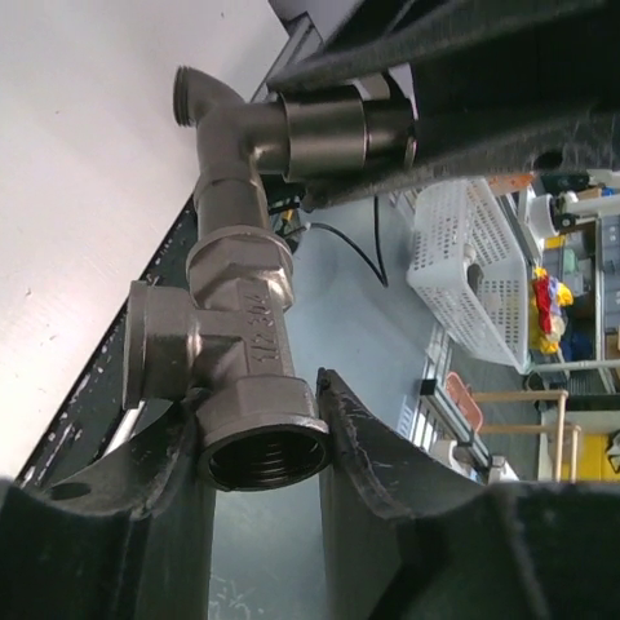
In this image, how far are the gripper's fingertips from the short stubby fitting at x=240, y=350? 4.3 centimeters
